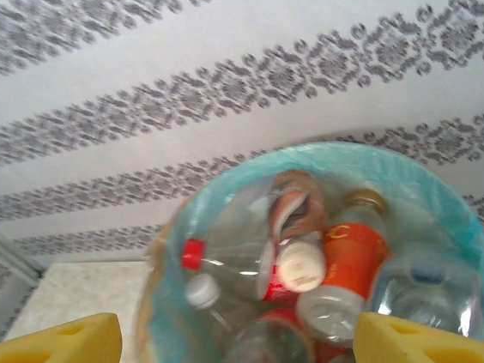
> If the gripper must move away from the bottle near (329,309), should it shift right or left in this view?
left
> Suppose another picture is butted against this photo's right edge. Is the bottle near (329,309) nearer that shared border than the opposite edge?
yes
